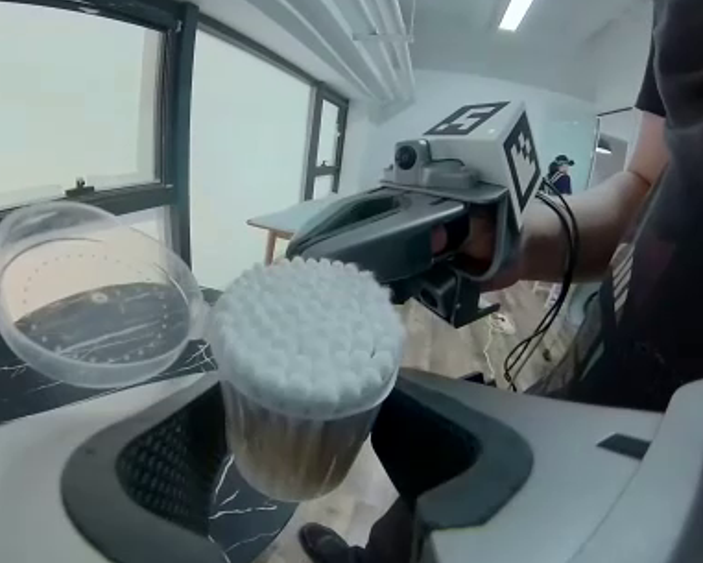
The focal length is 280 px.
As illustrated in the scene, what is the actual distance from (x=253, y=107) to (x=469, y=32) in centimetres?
340.6

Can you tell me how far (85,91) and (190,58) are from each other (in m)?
0.484

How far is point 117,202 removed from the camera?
2.652 feet

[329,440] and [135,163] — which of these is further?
[135,163]

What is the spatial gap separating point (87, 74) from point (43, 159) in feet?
1.140

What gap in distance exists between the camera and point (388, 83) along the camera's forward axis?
2828 mm

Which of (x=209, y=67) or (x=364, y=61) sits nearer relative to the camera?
(x=209, y=67)

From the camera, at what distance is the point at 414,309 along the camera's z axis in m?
2.314

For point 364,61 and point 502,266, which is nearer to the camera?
point 502,266

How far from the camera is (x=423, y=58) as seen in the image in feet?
10.215

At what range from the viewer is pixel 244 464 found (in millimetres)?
84

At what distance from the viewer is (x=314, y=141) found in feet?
7.877

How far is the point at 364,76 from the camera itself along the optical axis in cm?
243.1

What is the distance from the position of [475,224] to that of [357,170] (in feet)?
11.124

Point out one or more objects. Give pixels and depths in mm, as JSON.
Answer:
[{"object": "cotton swab container", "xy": [303, 386], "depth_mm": 60}]

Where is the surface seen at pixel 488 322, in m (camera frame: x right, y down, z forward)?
(1.142, 0.354, 2.322)

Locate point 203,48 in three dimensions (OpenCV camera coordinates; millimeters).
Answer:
(-679, -1128, 940)

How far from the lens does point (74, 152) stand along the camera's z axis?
0.612 meters
